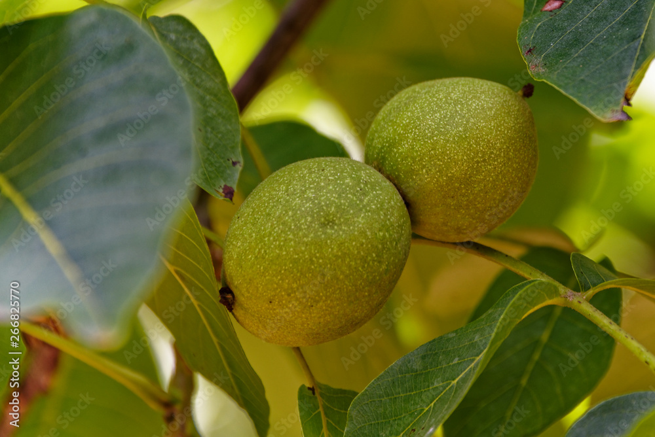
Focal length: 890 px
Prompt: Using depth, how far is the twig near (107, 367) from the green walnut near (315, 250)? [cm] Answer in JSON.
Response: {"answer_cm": 8.5}

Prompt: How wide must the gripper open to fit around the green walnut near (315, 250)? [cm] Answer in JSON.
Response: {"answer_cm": 4.8}

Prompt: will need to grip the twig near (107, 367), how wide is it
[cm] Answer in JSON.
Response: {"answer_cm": 0.4}

